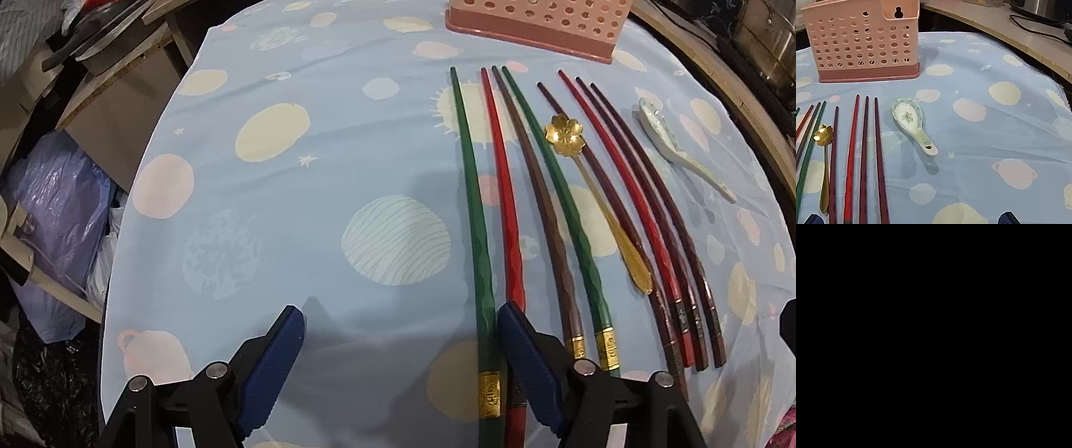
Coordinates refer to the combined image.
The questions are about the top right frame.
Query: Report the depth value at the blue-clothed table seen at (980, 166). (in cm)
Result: 22.2 centimetres.
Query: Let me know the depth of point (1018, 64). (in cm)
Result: 45.1 centimetres.
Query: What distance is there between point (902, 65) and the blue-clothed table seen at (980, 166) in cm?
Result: 21.2 centimetres.
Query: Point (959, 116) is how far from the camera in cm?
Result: 28.7 centimetres.
